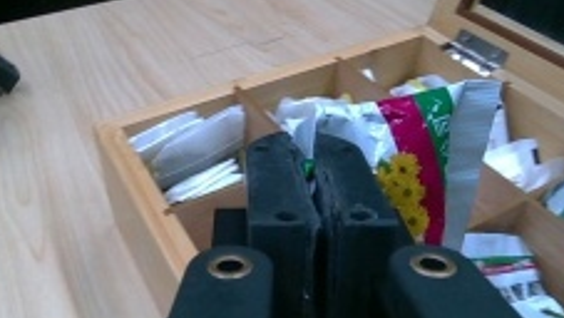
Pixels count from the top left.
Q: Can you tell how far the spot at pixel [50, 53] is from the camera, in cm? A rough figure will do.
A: 47 cm
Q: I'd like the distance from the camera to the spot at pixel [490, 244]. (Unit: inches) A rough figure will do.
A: 9 in
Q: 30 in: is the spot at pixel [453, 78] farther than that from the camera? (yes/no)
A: No
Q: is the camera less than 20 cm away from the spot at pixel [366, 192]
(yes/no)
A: Yes
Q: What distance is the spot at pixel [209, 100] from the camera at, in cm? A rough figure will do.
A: 29 cm
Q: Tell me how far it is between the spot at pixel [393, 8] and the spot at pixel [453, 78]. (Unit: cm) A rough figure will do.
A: 23 cm
